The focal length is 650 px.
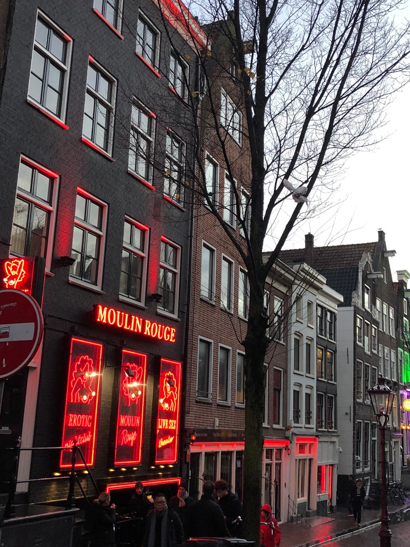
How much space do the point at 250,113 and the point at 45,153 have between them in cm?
591

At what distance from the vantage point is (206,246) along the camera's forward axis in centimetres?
2244

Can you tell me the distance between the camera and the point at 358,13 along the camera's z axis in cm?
980

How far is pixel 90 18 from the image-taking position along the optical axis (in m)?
16.0

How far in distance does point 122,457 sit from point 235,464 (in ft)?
27.9

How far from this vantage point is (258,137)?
9675mm

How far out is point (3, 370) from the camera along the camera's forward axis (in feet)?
17.0

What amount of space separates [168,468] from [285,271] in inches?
520

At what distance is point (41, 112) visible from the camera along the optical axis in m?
13.8

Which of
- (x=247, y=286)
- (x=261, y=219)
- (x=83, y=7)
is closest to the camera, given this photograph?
(x=261, y=219)

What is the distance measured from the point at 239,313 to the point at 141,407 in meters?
8.90

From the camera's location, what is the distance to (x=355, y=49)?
9786mm

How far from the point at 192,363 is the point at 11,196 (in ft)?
31.1

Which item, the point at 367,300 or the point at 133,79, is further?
the point at 367,300

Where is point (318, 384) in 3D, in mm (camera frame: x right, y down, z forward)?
(6018, 5875, 34326)

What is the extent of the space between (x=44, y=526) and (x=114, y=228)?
7912mm

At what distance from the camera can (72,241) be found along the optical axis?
14.9 metres

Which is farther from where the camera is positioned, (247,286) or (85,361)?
(247,286)

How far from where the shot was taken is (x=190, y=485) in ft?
64.6

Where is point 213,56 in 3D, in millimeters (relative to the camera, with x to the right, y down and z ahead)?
(137, -3405, 10064)

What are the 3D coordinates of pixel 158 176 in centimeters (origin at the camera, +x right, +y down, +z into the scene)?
(-120, -250, 1664)

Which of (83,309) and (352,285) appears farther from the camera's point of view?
(352,285)

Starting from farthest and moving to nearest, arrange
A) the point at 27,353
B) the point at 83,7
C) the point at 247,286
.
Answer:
the point at 247,286 > the point at 83,7 > the point at 27,353
